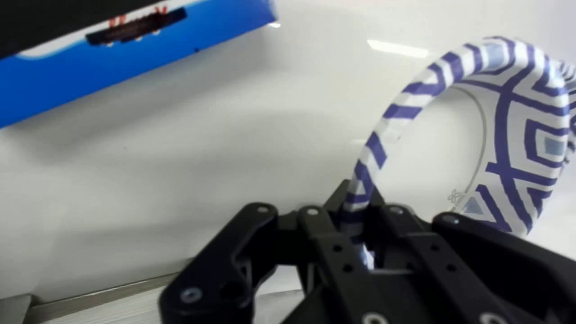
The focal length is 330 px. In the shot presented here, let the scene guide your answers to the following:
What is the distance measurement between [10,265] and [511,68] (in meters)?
0.288

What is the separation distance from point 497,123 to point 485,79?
0.111 feet

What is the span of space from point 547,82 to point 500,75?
0.019 m

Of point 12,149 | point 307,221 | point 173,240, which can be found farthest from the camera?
point 173,240

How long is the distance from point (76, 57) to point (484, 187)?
0.227 meters

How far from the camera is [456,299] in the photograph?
74 mm

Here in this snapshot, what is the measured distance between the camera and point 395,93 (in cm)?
24.4

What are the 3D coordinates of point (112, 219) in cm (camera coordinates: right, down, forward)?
(-11.1, 3.5, 20.7)

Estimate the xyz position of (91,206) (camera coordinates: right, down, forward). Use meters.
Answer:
(-0.120, 0.026, 0.199)

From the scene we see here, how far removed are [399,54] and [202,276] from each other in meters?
0.204

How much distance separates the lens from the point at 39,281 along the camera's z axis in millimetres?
207

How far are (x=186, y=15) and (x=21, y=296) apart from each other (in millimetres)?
202

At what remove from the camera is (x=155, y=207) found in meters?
0.214

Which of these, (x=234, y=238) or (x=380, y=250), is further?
(x=380, y=250)

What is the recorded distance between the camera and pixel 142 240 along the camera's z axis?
0.220m

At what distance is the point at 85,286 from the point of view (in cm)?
22.0

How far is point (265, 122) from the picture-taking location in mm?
217

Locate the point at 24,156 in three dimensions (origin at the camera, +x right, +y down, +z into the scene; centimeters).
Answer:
(-14.1, -0.4, 17.6)

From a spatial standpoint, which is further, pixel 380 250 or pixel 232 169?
pixel 232 169

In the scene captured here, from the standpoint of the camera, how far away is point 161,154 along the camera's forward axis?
20.1cm

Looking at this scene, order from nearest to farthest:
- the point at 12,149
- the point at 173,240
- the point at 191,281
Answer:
the point at 191,281 < the point at 12,149 < the point at 173,240

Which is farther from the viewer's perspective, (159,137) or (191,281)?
(159,137)

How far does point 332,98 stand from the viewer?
227 mm
